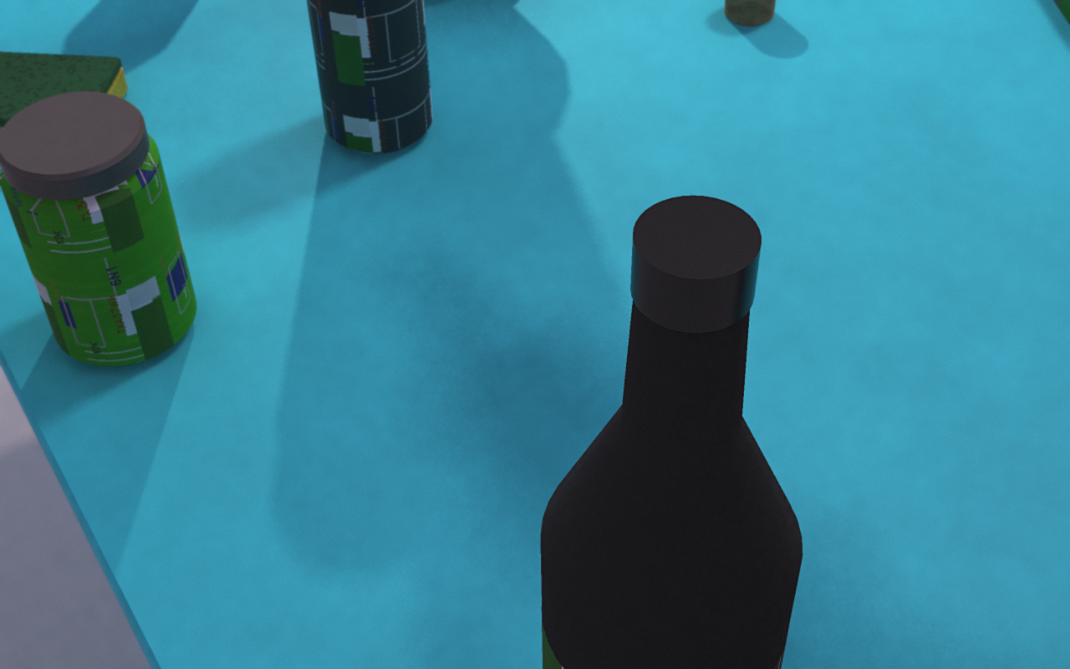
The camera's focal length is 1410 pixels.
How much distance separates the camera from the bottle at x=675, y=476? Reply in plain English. Along the camera's viewing axis, the bottle at x=675, y=476 is 364 mm out.
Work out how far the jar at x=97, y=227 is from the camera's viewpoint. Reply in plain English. Along the camera's viewing axis, the jar at x=97, y=227 is 653 mm out.
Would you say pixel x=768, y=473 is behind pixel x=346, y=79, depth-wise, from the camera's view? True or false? false
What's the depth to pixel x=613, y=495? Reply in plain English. The range from the camera to pixel x=613, y=495 is 375 mm.
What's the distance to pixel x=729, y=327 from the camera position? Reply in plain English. The image puts pixel x=729, y=327 at a depth of 333 mm.
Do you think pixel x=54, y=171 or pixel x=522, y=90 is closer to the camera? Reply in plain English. Of pixel x=54, y=171 and pixel x=522, y=90, the one in front from the camera's view is pixel x=54, y=171.
